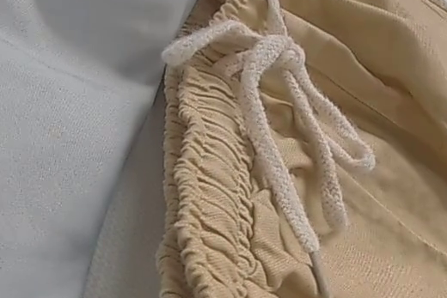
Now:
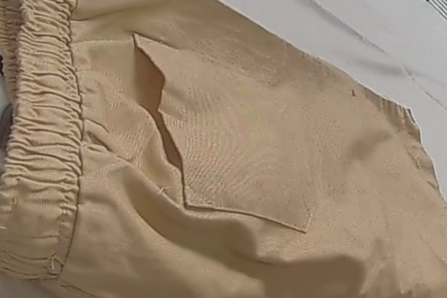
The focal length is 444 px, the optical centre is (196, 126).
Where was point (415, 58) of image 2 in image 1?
out of view
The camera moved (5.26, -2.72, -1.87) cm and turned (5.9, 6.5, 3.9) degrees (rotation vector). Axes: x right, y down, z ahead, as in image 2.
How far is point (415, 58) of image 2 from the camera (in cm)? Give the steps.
Same point in image 1: out of view, so can't triangulate
Depth by eye ~ 74.4 cm
